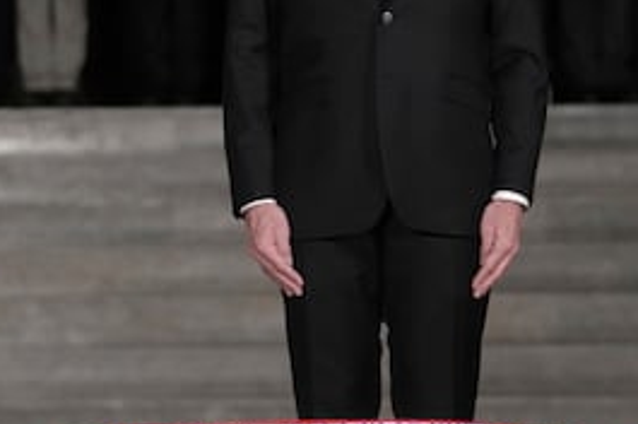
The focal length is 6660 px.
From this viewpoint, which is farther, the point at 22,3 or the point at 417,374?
the point at 22,3

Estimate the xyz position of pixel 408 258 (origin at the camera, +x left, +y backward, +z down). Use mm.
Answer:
(-153, -11423, 81)

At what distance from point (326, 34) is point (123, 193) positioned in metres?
13.1

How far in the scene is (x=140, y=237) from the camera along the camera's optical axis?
2395 cm

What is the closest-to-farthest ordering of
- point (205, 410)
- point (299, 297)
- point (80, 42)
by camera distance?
point (299, 297), point (205, 410), point (80, 42)

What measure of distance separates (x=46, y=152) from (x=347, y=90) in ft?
44.9

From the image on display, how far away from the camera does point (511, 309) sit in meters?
22.8

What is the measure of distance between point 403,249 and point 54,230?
12.7 m

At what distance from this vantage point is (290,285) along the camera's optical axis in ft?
37.1

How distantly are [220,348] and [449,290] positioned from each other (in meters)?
11.2

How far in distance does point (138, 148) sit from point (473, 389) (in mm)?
13731

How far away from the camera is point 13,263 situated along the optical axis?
2353 centimetres

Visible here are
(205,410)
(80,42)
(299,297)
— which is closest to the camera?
(299,297)

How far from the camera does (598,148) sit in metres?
25.1

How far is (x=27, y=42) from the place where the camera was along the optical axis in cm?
2820

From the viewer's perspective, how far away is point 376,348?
37.5ft

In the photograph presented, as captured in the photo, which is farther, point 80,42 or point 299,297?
point 80,42

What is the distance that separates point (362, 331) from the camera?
37.3 ft

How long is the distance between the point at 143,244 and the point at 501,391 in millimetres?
2228

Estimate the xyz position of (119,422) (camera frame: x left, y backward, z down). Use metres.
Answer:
(0.65, -21.68, 0.69)

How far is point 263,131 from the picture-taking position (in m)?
11.5

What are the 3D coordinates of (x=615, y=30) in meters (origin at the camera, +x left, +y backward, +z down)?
(-1.24, -27.90, -0.76)

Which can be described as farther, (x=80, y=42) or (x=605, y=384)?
(x=80, y=42)
